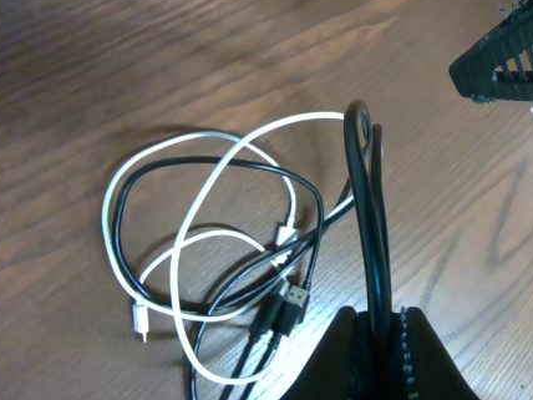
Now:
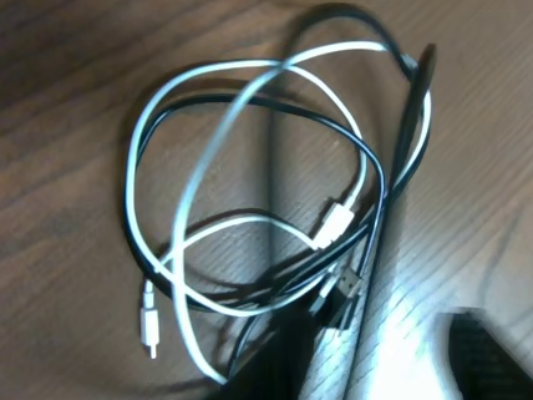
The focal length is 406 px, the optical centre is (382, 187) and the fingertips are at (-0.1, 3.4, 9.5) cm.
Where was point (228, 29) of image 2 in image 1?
[221, 94]
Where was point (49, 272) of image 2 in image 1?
[72, 269]
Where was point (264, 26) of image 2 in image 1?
[248, 92]
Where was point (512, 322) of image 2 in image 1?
[452, 333]
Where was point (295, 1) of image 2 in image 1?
[272, 74]
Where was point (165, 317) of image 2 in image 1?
[152, 312]
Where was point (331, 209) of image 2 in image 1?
[282, 227]
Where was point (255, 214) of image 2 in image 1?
[223, 228]
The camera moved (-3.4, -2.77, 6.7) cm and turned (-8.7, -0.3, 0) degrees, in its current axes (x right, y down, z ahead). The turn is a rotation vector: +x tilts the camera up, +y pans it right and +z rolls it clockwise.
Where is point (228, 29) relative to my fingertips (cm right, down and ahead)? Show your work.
Same point in image 1: (221, 94)
Lens distortion: small, but the point shifts too little to triangulate reliably
Estimated depth ≈ 20.7 cm
Right of the camera = (x - centre x) × depth / focal length = (228 - 382) × 20.7 / 406 = -7.9 cm
Down from the camera = (y - centre y) × depth / focal length = (29 - 187) × 20.7 / 406 = -8.1 cm
Offset = (right, down, depth) - fingertips = (-7.9, -8.1, 20.7) - (-0.1, 3.4, 9.5) = (-7.8, -11.5, 11.2) cm
Between the fingers? no
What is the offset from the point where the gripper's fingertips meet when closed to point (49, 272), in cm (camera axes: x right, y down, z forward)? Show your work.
Same point in image 1: (72, 269)
Lens distortion: small
With the camera's turn undone = (72, 269) rotated by (8.7, 0.3, 0) degrees = (81, 206)
Disparity in y = 206 - 272 = -66 px
Pixels from centre = 206 - 187 = 19 px
Depth = (focal length × move down - pixels from centre × move ahead) / disparity = (406 × (-2.77) - 19 × 6.7) / (-66) = (-1124.62 - 127.3) / (-66) = -1251.92 / (-66) = 19.0 cm
Right of the camera ≈ -15.9 cm
Down from the camera ≈ 4.0 cm
Offset = (right, down, depth) - fingertips = (-15.9, 4.0, 19.0) - (-0.1, 3.4, 9.5) = (-15.8, 0.6, 9.5) cm
Between the fingers? no
